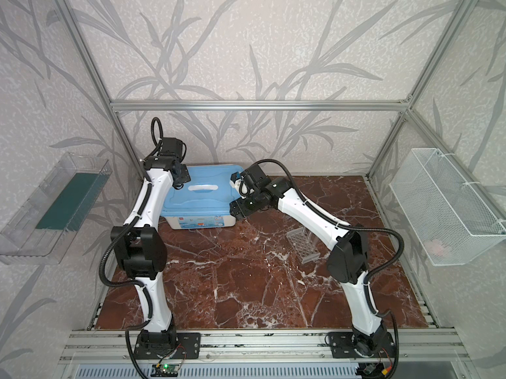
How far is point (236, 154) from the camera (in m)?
1.189
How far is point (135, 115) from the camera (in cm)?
101.5
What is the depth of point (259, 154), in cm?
118.7
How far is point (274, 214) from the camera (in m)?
1.087
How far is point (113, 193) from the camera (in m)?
1.030
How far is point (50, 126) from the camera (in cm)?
70.1
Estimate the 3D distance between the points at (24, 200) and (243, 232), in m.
0.707
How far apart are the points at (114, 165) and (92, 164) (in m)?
0.150
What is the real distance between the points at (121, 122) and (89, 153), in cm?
22.1
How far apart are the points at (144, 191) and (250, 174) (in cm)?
28.9
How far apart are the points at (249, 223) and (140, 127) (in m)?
0.641
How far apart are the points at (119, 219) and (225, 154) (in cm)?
56.7
